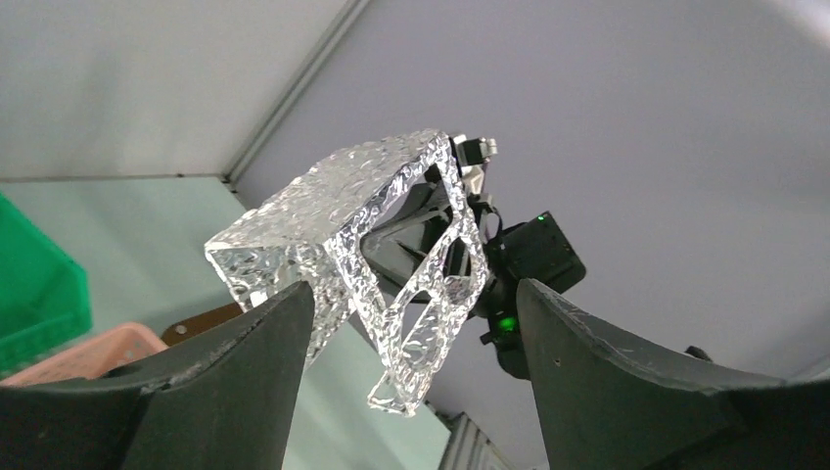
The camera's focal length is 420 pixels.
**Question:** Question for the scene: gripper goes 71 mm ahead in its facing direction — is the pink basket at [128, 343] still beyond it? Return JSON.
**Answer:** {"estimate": true}

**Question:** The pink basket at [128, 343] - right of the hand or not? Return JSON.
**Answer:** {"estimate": false}

